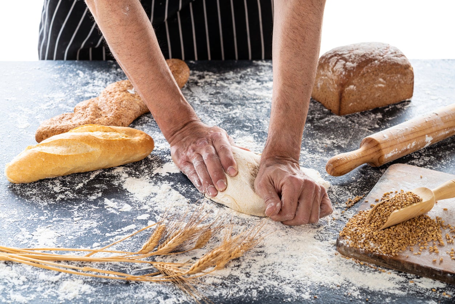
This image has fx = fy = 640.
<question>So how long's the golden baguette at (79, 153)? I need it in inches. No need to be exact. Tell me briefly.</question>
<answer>Looks like 10 inches.</answer>
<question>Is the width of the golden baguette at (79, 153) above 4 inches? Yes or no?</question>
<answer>no</answer>
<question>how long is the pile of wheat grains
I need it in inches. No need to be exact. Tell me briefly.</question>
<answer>It comes to about 6 inches.</answer>
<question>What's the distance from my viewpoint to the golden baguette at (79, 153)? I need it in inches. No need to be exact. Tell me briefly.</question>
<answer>42 inches or so.</answer>
